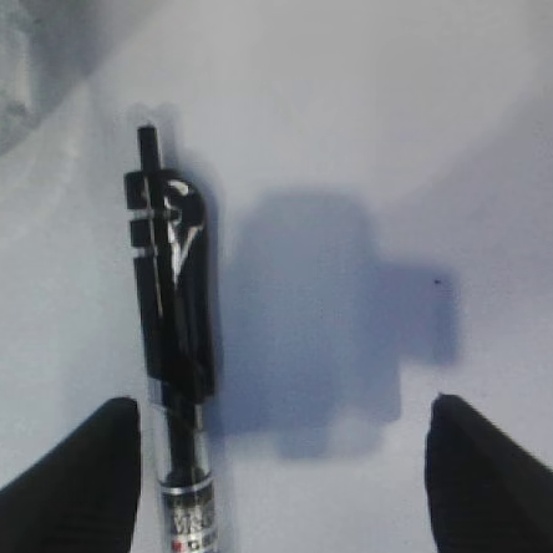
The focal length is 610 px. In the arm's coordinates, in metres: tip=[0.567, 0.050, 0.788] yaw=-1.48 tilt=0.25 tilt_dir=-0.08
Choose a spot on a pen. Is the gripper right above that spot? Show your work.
Pen: pixel (168, 223)
Spot straight below the gripper: (280, 415)
Error right in the image ≈ -0.023 m
Error up in the image ≈ 0.041 m
Image right, in the arm's axes = (cos(yaw), sin(yaw)) = (cos(-1.48), sin(-1.48)) = (0.091, -0.996)
Image up, in the arm's axes = (-sin(yaw), cos(yaw)) = (0.996, 0.091)
Move = error right × image right + error up × image up = -0.023 × (0.091, -0.996) + 0.041 × (0.996, 0.091) = (0.039, 0.027) m
Target = tip + move = (0.567, 0.050) + (0.039, 0.027) = (0.606, 0.077) m
Distance to move = √(0.039² + 0.027²) = 0.047 m
Lined up (within 0.02 m)? 0.047 ≥ 0.02, so no
